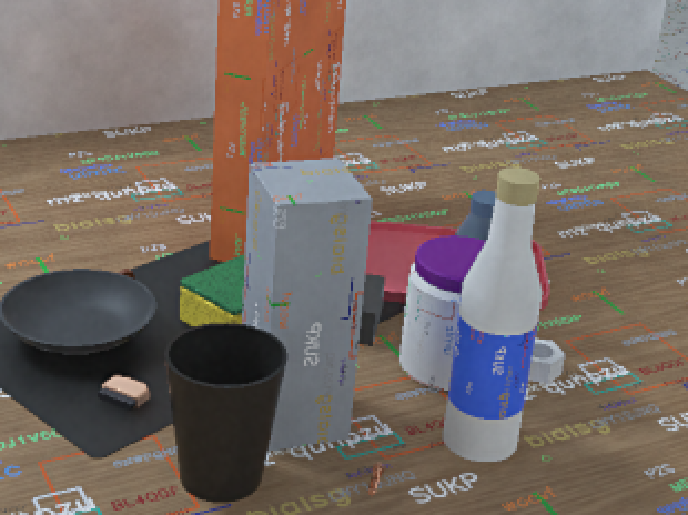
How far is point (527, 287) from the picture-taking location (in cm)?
93.0

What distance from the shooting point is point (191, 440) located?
35.42 inches

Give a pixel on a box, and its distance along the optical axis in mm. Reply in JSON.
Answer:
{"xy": [276, 58], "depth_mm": 1157}

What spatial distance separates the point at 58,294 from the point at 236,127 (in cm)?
21.9

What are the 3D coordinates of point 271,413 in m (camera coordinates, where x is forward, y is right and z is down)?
(0.906, -0.051, 0.111)

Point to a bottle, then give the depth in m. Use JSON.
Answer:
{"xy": [496, 329], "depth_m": 0.937}

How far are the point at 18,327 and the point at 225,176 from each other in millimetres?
240

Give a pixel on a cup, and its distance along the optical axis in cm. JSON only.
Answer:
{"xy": [223, 416], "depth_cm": 87.9}

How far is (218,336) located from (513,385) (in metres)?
0.225

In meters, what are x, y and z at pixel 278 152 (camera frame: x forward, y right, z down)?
(1.218, -0.062, -0.101)

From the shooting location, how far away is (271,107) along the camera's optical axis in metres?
1.175

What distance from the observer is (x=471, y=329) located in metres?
0.947

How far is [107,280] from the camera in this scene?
3.787 feet

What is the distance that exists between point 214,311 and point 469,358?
0.838ft

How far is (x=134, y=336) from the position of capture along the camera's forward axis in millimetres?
1083

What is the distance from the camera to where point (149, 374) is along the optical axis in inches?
41.92

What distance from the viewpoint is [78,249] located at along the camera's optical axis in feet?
4.098
